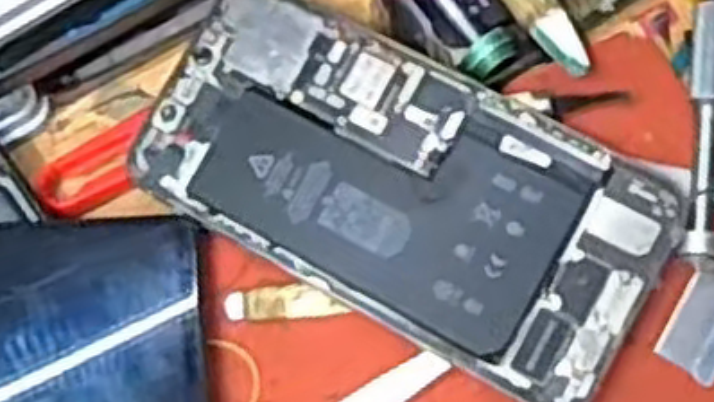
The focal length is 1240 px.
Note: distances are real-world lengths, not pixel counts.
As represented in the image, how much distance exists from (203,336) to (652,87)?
0.158 meters

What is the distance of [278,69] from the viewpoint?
1.258ft

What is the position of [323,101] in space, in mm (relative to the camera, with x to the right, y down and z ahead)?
(-10, -30, 379)

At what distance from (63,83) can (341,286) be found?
0.384 feet

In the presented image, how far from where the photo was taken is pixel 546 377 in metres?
0.357

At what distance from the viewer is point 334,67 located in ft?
1.250

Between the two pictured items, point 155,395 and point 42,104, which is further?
point 42,104

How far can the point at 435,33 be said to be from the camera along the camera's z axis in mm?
382

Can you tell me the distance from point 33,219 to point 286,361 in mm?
88

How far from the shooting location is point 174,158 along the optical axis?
0.385 meters

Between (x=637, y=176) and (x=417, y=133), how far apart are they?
6.6 centimetres

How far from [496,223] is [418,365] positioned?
48 mm

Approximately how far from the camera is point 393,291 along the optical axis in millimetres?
364

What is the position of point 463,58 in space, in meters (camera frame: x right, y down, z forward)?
(0.033, -0.044, 0.380)

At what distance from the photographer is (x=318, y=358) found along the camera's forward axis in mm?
374

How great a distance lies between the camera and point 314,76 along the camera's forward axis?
0.381m

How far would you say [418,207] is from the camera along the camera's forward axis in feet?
1.212

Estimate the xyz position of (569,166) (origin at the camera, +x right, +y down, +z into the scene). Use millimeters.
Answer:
(62, -10, 367)

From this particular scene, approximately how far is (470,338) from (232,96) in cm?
10.4
